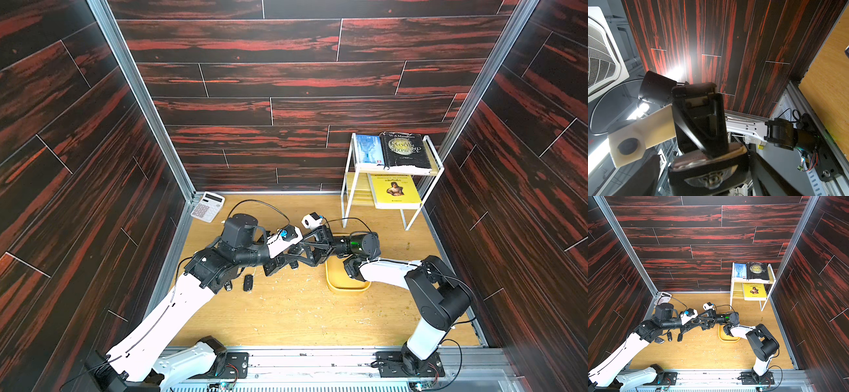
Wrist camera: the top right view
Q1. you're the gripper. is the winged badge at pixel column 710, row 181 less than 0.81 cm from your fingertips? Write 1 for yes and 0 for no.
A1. 0

